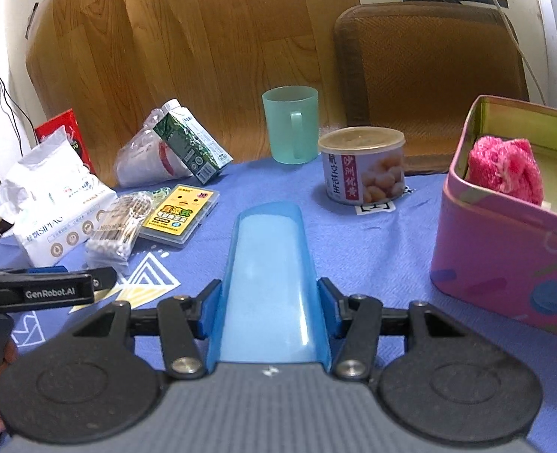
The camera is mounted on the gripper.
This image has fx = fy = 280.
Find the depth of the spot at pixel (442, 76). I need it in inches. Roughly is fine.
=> Around 13 inches.
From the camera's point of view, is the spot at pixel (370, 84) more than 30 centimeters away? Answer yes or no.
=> yes
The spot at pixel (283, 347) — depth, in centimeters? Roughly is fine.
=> Looks like 9 centimeters.
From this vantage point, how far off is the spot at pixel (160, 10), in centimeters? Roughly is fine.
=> Depth: 36 centimeters.
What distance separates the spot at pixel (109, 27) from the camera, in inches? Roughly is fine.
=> I'd estimate 15 inches.
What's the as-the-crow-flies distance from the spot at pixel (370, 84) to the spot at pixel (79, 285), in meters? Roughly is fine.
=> roughly 0.43 meters
